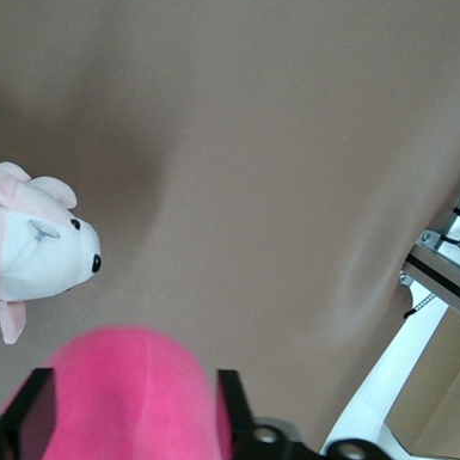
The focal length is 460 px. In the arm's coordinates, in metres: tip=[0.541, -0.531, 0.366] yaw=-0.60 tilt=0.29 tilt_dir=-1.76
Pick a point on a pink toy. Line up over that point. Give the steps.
Pink toy: pixel (133, 452)
Spot straight below the gripper: (129, 345)
Error right in the picture ≈ -0.001 m
Error up in the picture ≈ -0.023 m
Picture right, in the arm's axes = (cos(yaw), sin(yaw)) = (cos(-0.60), sin(-0.60)) = (0.825, -0.565)
Picture up, in the arm's axes = (-sin(yaw), cos(yaw)) = (0.565, 0.825)
Move = error right × picture right + error up × picture up = -0.001 × (0.825, -0.565) + (-0.023) × (0.565, 0.825) = (-0.014, -0.018) m
Target = tip + move = (0.541, -0.531) + (-0.014, -0.018) = (0.527, -0.549) m
Distance to move = √((-0.014)² + (-0.018)²) = 0.023 m
Lined up before moving (within 0.02 m)? 0.023 ≥ 0.02, so no
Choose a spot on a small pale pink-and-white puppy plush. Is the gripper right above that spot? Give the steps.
Small pale pink-and-white puppy plush: pixel (24, 246)
Spot straight below the gripper: (129, 345)
Error right in the picture ≈ -0.071 m
Error up in the picture ≈ -0.008 m (as if seen from straight overhead; perspective puts the point's pixel above the landing spot)
Picture right, in the arm's axes = (cos(yaw), sin(yaw)) = (cos(-0.60), sin(-0.60)) = (0.825, -0.565)
Picture up, in the arm's axes = (-sin(yaw), cos(yaw)) = (0.565, 0.825)
Move = error right × picture right + error up × picture up = -0.071 × (0.825, -0.565) + (-0.008) × (0.565, 0.825) = (-0.063, 0.034) m
Target = tip + move = (0.541, -0.531) + (-0.063, 0.034) = (0.478, -0.497) m
Distance to move = √((-0.063)² + 0.034²) = 0.072 m
Lined up (within 0.02 m)? 0.072 ≥ 0.02, so no
